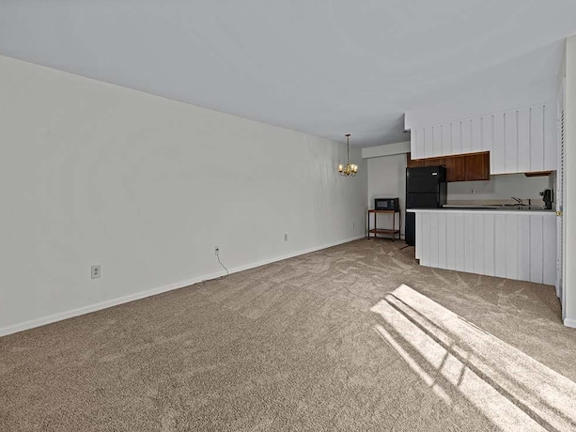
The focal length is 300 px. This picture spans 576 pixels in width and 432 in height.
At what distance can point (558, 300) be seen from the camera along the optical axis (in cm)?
307

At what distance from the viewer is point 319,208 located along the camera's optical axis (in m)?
6.15

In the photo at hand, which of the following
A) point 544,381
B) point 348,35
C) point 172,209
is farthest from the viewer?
point 172,209

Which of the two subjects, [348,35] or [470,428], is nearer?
[470,428]

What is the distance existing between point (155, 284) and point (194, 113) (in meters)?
2.22

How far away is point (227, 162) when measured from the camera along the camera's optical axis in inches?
169

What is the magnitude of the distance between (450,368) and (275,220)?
358 cm

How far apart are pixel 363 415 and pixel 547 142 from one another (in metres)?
3.89

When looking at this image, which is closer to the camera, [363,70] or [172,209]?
[363,70]

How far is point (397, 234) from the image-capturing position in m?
7.41

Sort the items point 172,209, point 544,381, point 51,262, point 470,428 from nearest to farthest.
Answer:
point 470,428 < point 544,381 < point 51,262 < point 172,209

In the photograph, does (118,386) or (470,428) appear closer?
(470,428)

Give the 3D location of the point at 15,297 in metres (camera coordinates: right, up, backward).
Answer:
(-2.35, -0.70, -2.52)

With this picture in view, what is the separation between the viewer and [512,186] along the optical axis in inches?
203

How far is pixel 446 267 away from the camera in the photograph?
4.40 metres

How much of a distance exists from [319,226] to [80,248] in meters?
4.25

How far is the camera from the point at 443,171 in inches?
196

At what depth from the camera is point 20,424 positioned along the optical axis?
1.48 metres

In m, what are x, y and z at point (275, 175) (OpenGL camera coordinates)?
(-0.21, 0.71, -5.12)

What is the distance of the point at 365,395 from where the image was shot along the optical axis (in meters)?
1.66

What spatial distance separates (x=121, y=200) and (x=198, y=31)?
75.8 inches

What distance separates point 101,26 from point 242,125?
8.23ft

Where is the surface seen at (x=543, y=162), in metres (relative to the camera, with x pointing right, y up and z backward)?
(3.09, 0.64, -3.59)
